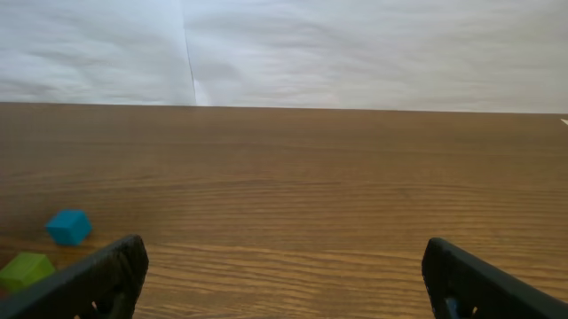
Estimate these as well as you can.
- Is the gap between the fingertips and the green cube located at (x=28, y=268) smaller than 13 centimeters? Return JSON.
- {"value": false}
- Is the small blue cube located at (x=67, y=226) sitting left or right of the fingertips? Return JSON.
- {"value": "left"}
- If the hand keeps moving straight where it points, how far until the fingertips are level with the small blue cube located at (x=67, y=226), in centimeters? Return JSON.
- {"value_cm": 16.0}
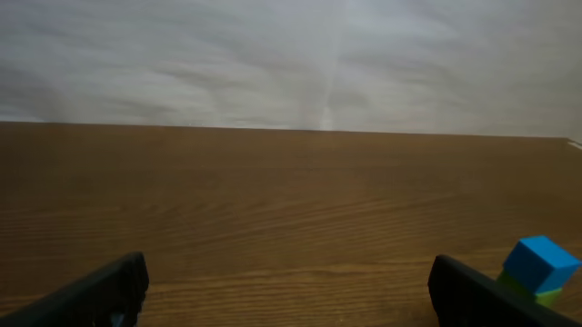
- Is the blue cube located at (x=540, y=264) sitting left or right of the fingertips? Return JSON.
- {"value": "right"}
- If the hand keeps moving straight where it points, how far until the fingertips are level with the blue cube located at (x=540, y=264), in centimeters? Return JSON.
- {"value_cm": 8.5}
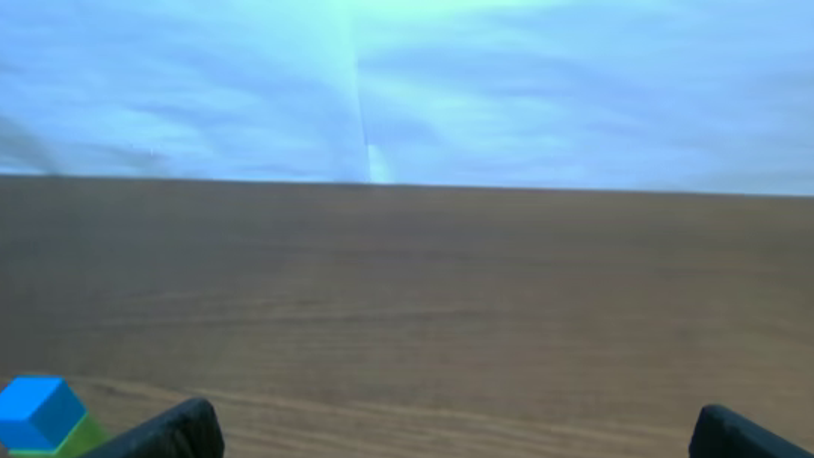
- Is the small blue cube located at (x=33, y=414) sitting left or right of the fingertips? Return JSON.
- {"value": "left"}
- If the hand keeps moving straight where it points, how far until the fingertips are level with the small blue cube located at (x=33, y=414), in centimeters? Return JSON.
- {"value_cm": 10.3}
